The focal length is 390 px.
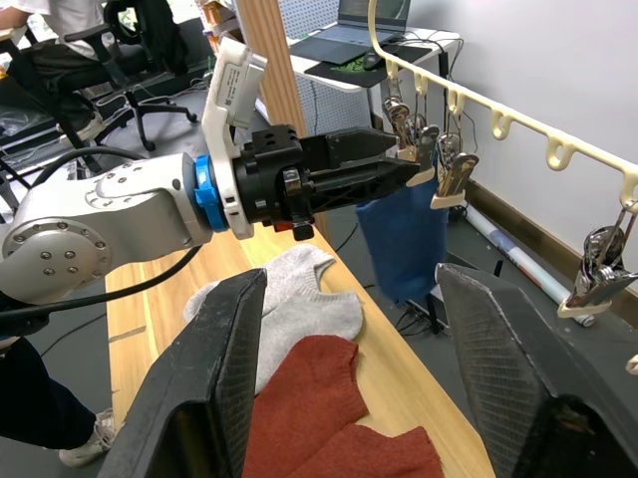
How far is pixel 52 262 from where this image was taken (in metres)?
0.221

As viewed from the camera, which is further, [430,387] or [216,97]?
[430,387]

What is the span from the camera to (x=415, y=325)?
1.087 meters

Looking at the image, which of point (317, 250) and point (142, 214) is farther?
point (317, 250)

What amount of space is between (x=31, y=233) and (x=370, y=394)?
29.7 centimetres

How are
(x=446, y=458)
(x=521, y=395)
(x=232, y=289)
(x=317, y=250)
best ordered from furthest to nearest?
1. (x=317, y=250)
2. (x=446, y=458)
3. (x=232, y=289)
4. (x=521, y=395)

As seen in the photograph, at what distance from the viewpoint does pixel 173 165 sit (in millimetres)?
233

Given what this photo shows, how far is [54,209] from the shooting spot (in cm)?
21.7

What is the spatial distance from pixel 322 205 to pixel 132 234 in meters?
0.115

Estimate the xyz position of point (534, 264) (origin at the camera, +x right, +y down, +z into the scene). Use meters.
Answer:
(0.630, 0.074, 1.123)

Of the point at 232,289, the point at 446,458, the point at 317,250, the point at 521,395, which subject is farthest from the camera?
the point at 317,250

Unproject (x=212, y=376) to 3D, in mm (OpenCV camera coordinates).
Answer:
(-16, 22, 61)

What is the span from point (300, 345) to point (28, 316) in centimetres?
24.0

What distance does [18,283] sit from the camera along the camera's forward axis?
0.739ft

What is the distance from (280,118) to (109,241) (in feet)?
1.278

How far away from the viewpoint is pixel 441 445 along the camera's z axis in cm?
32.1

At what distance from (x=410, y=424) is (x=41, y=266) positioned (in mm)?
304

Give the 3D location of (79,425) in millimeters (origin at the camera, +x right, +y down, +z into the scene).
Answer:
(-602, 471, 976)

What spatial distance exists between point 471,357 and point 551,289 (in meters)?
1.172

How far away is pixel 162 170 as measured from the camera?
0.232 meters

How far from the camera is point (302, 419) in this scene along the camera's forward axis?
353 mm

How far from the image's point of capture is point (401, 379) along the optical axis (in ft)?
1.214
